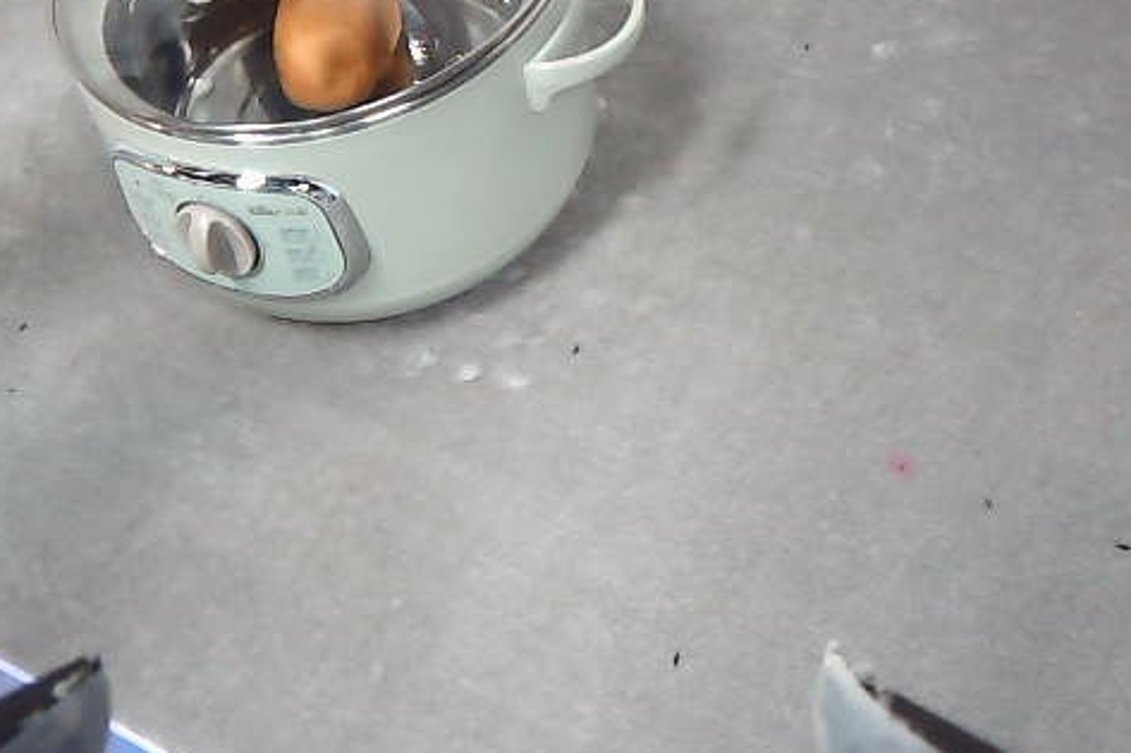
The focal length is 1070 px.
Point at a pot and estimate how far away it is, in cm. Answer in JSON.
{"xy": [357, 180], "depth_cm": 44.9}
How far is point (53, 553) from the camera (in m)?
0.507
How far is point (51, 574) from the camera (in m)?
0.502
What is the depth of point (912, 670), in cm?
42.4
